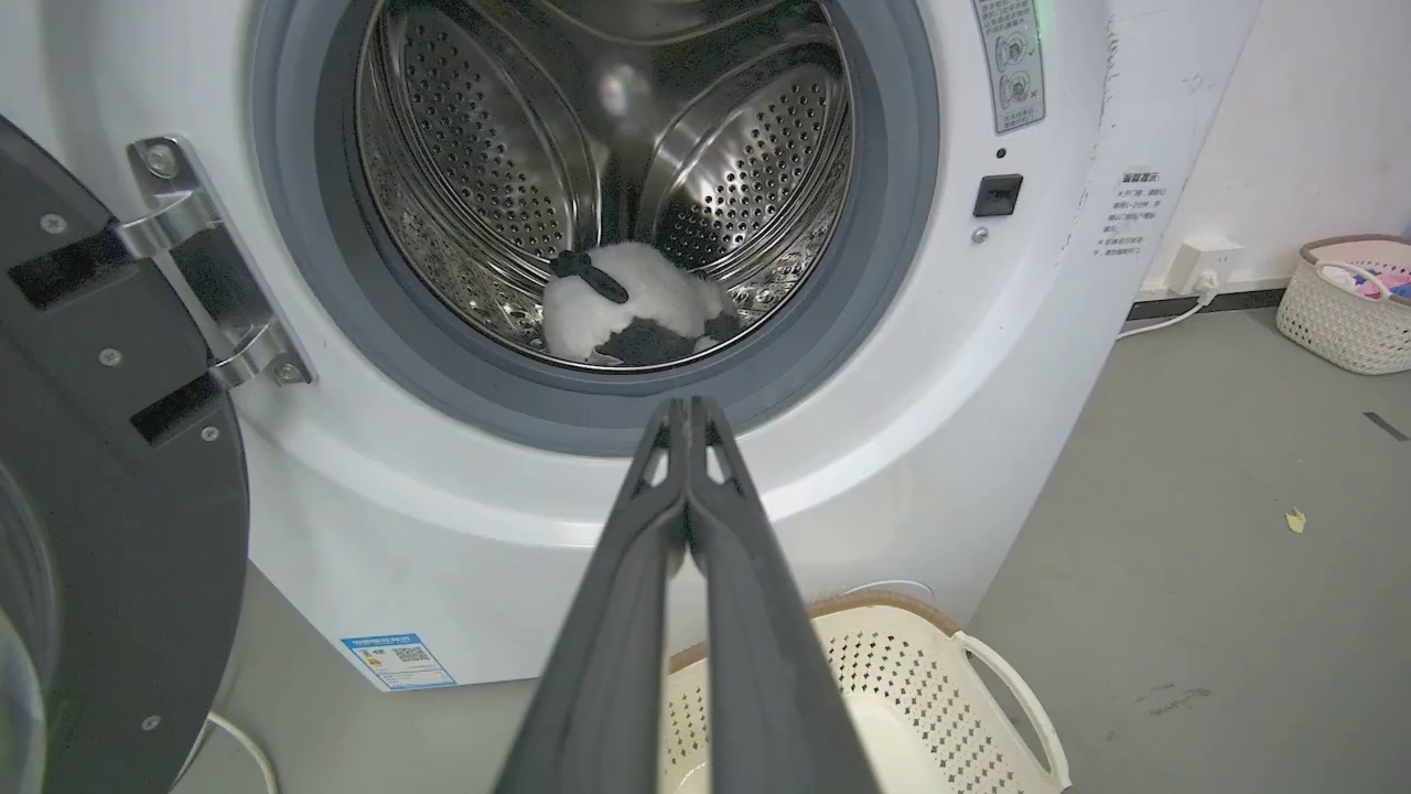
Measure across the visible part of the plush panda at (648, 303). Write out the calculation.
Actual span ≈ 19.6 cm
Edge pixels: (544, 303), (733, 303)
Apparent span = 733 − 544 = 189 px
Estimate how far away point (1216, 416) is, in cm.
80.0
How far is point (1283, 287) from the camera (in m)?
0.98
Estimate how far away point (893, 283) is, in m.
0.32
